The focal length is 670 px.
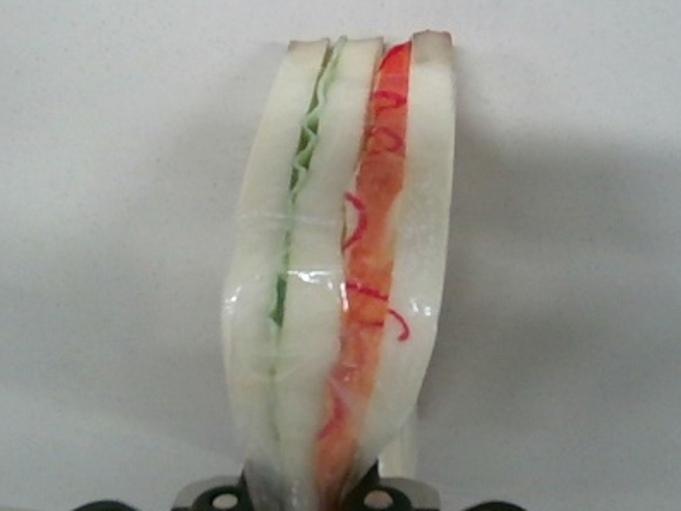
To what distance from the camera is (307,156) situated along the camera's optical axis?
0.540ft

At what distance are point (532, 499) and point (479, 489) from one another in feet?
0.066

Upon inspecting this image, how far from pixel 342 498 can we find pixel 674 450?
6.34 inches

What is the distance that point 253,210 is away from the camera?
15.8cm

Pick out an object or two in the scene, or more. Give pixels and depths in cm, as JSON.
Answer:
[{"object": "sandwich", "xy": [342, 295], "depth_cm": 14.1}, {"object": "tray", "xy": [42, 210], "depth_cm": 22.6}]

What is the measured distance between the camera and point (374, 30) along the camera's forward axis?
0.643ft

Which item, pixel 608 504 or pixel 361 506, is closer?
pixel 361 506

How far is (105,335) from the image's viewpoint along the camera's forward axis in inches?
9.42

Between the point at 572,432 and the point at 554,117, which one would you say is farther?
the point at 572,432

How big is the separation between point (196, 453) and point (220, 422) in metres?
0.017

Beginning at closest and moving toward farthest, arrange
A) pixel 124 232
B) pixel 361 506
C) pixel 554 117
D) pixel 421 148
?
pixel 361 506 < pixel 421 148 < pixel 554 117 < pixel 124 232

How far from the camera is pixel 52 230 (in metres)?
0.228

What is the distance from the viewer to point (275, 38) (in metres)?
0.200

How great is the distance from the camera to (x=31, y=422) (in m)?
0.255

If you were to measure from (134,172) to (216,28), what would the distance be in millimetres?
54

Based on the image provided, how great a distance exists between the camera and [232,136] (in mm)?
211

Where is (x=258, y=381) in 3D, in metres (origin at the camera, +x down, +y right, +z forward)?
(0.026, -0.017, 0.137)

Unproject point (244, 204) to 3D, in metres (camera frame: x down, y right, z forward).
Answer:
(-0.012, -0.023, 0.159)
